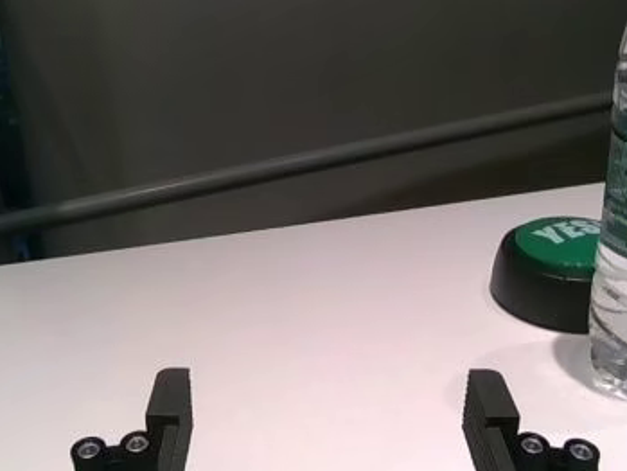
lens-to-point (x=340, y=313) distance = 410 mm
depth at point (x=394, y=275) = 447 mm
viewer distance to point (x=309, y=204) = 1028 mm
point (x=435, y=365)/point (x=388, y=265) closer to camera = point (x=435, y=365)
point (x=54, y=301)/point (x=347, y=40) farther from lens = point (x=347, y=40)
